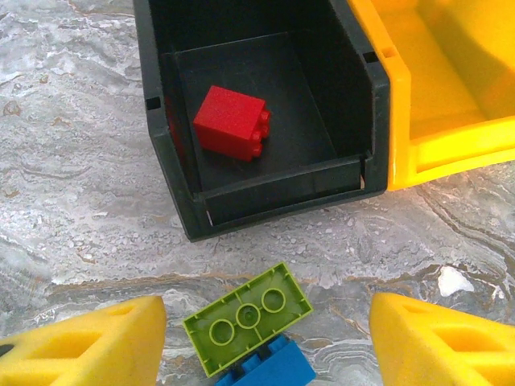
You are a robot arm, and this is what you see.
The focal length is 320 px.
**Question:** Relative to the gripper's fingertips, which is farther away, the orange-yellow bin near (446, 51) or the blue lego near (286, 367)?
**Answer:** The orange-yellow bin.

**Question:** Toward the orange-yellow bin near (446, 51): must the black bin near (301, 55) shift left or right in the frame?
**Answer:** Right.

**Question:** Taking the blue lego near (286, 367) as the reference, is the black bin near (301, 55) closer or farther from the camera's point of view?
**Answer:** Farther.

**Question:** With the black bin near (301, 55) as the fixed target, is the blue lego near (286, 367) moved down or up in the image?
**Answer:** Up.

